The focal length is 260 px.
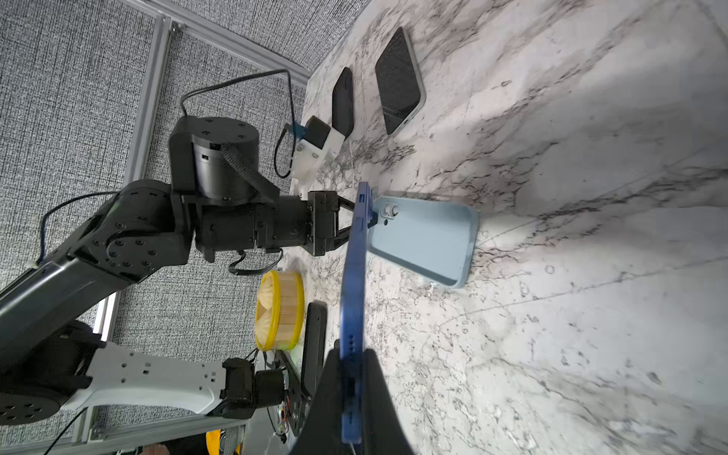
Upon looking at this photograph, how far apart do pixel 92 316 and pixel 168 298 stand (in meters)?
0.148

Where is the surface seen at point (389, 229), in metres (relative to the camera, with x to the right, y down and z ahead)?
(0.047, 0.012, 0.336)

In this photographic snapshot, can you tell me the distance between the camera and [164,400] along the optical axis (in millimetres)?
392

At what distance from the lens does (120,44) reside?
0.632 m

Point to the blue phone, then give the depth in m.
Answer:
(355, 276), 0.084 m

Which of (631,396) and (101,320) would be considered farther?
(101,320)

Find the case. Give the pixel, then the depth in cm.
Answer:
(425, 240), 27.8 cm

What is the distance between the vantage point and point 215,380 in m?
0.449

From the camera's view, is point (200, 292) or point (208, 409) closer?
point (208, 409)

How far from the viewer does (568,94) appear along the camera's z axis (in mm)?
183

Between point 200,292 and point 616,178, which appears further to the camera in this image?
point 200,292

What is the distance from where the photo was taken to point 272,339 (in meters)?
0.516

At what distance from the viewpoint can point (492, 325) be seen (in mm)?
203

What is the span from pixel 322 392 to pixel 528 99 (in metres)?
0.245

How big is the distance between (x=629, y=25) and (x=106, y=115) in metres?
0.922

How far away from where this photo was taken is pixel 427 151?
0.977ft

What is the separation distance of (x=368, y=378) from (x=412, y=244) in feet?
0.748

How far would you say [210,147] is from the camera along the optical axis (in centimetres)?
20.6

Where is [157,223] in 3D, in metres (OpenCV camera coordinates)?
(-0.178, 0.004, 0.231)
